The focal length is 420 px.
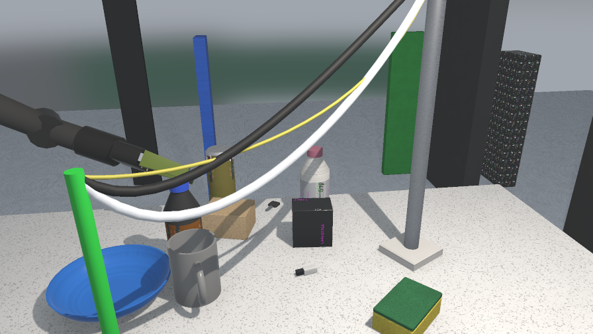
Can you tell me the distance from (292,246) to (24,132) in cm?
50.9

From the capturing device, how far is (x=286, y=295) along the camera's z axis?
62.1 cm

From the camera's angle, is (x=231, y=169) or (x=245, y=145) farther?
(x=231, y=169)

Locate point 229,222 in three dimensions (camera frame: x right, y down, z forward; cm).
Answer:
(-11.9, 10.0, 75.2)

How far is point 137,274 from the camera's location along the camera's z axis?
26.05 inches

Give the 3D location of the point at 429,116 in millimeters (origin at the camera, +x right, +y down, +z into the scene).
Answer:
(193, -74, 614)

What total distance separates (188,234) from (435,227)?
1.488 feet

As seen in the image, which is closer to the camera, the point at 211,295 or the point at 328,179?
the point at 211,295

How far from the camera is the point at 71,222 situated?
0.830 metres

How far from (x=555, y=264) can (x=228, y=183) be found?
583mm

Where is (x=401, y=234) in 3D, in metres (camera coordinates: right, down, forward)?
(0.185, 0.119, 0.745)

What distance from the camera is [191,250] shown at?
25.07 inches

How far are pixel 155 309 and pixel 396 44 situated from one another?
486mm

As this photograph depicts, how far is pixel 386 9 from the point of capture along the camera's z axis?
0.514 metres

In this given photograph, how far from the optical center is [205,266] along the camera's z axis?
1.908 feet

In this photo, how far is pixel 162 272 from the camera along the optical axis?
643mm

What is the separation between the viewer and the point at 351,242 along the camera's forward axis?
75.1 cm

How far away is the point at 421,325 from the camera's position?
0.531 m

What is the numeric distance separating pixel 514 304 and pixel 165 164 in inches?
23.39

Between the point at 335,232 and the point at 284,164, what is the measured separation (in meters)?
0.332

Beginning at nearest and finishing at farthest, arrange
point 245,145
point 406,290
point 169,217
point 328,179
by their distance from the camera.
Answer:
point 169,217, point 245,145, point 406,290, point 328,179

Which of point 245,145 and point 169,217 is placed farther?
point 245,145

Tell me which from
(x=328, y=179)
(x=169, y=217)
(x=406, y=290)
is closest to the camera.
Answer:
(x=169, y=217)
